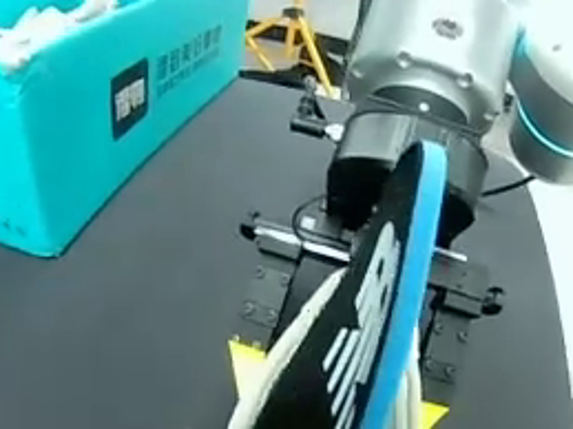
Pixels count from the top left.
Could you estimate how far pixel (x=178, y=133) is from the camera in cm? Return JSON.
Answer:
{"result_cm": 49.2}
What's the camera depth reading for pixel (x=89, y=275) in cm? Return JSON.
Answer:
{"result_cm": 32.2}
Measure pixel (x=341, y=341) to pixel (x=74, y=248), straight line. Give it in cm. Return JSON.
Answer:
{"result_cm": 28.4}
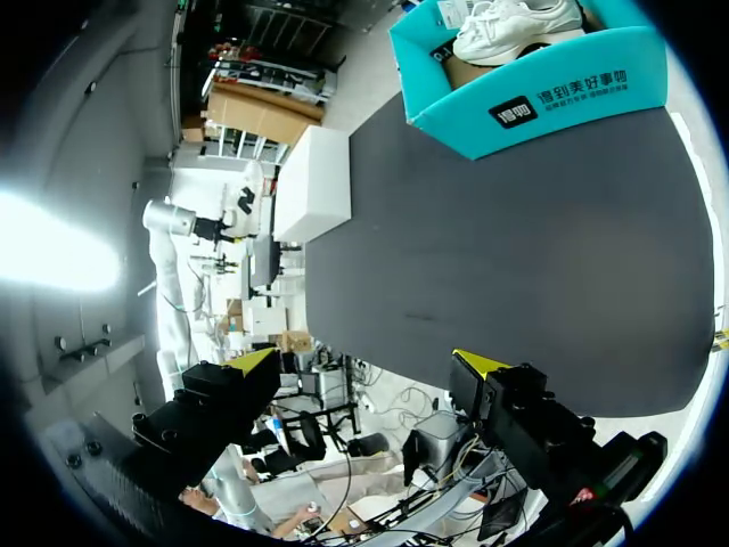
Could you estimate how far pixel (x=193, y=282) is from the camera in cm? Return JSON.
Answer:
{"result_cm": 148.7}
What's the camera depth reading for the teal shoebox at (x=535, y=96) in cm? Return JSON.
Answer:
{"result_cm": 17.3}
Measure the teal shoebox at (x=535, y=96) to pixel (x=239, y=166), straight line. Give it in cm. Return JSON.
Answer:
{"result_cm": 538.0}
